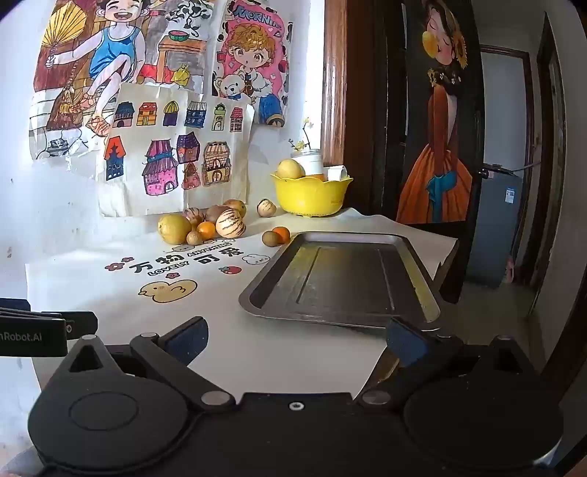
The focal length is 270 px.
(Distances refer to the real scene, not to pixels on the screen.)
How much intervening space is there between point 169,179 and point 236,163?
18.8cm

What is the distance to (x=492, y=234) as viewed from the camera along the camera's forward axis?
5.122 ft

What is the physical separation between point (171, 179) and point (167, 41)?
31.0 cm

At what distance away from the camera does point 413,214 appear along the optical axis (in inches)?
41.97

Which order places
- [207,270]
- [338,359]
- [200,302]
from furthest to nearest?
[207,270] → [200,302] → [338,359]

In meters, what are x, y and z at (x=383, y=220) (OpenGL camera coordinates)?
(0.222, 0.083, -0.679)

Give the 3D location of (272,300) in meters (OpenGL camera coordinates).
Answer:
(-0.026, -0.051, -0.295)

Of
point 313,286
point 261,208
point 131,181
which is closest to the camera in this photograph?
point 313,286

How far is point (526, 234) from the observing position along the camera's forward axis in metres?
1.73

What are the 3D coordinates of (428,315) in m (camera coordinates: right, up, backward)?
(0.132, -0.062, -0.248)

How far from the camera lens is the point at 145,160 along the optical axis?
0.46m

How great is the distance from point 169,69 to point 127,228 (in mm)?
339

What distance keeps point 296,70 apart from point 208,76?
312mm

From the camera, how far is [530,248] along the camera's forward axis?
1.70 metres

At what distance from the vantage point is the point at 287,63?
2.173ft

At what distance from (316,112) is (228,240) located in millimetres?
512

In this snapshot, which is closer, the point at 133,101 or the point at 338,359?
the point at 338,359

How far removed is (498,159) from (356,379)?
8.092 ft

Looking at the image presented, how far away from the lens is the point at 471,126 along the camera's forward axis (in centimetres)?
109.7

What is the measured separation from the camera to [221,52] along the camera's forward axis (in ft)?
1.64

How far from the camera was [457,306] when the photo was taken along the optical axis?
1.48 meters

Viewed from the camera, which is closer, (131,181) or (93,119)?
(93,119)

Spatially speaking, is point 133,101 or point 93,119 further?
point 133,101
